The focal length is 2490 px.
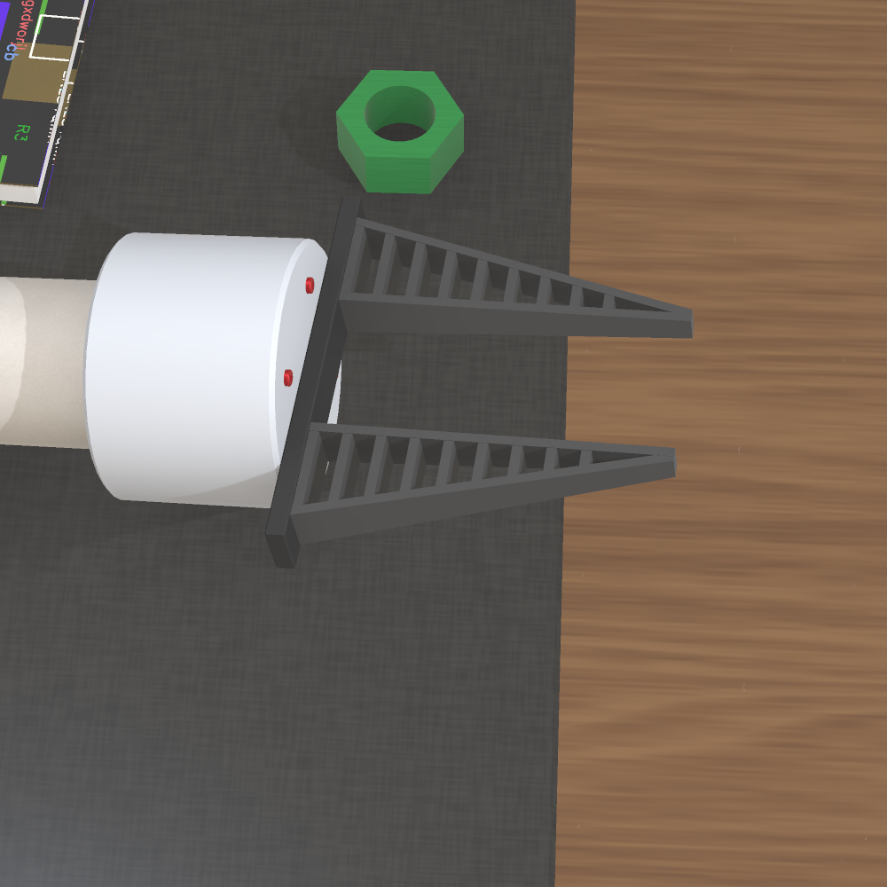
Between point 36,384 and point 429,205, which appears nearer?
point 36,384

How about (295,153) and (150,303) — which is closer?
(150,303)

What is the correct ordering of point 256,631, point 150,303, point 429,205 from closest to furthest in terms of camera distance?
point 150,303 → point 256,631 → point 429,205

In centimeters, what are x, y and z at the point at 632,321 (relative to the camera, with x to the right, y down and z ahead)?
(5.6, -3.6, 73.5)

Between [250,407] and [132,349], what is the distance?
0.038m

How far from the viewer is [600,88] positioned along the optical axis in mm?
1743

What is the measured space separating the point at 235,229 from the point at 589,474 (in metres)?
0.212

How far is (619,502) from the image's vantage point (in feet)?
5.139

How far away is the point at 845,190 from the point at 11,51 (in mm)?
914

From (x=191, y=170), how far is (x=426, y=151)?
0.281 feet

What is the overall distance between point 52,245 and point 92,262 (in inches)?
0.63

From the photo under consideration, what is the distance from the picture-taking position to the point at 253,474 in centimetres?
71.9

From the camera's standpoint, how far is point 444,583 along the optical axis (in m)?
0.790

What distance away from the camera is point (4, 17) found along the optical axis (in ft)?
2.942

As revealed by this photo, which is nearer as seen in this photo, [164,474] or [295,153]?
[164,474]

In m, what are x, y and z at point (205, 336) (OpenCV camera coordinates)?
(-0.068, -0.030, 0.709)

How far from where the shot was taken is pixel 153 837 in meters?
0.744

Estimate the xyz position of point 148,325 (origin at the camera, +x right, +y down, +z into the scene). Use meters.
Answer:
(-0.084, -0.034, 0.713)

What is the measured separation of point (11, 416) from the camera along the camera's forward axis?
2.435ft

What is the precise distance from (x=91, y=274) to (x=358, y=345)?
0.097 metres

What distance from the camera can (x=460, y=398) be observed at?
0.826 metres

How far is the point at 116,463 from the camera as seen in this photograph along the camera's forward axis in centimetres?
72.6

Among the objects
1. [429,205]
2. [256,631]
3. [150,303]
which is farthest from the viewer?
[429,205]
